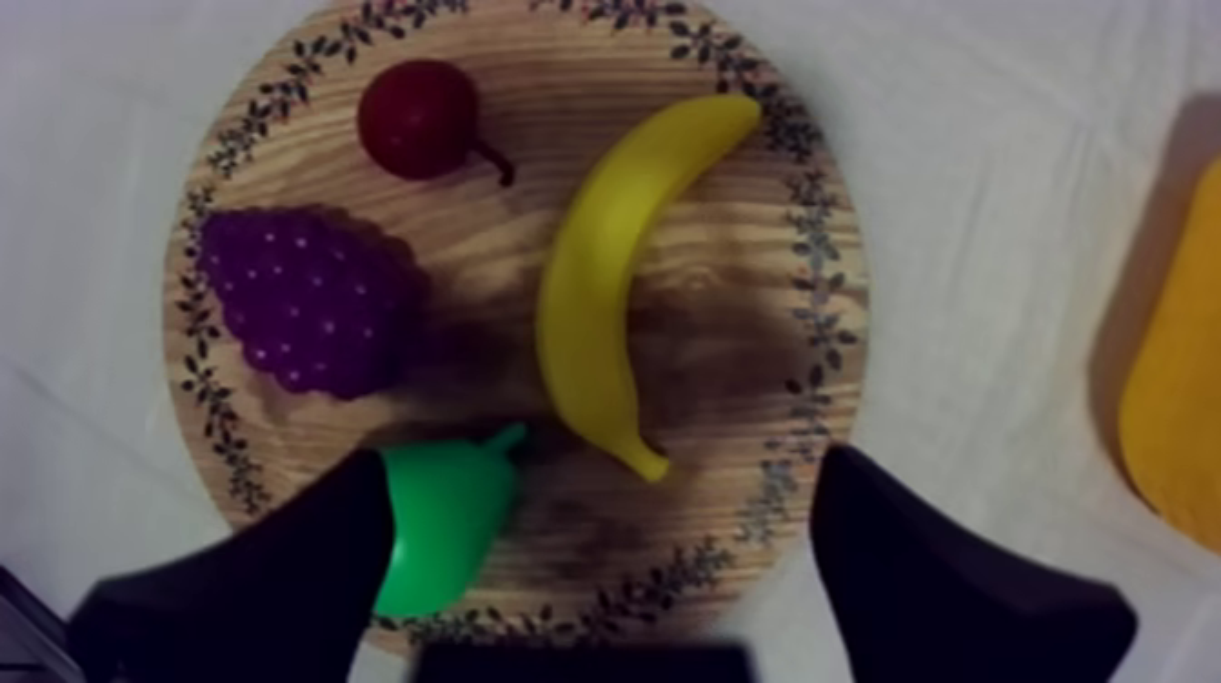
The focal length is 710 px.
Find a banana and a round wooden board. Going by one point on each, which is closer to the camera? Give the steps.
Banana: at (696, 129), depth ≈ 23.8 cm
Round wooden board: at (625, 558), depth ≈ 27.8 cm
Depths: 23.8 < 27.8
Closer: banana
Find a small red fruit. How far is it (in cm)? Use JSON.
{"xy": [416, 117], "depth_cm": 23.1}
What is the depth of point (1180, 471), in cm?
21.5
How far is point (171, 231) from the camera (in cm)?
27.5
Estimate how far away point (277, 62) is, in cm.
26.2
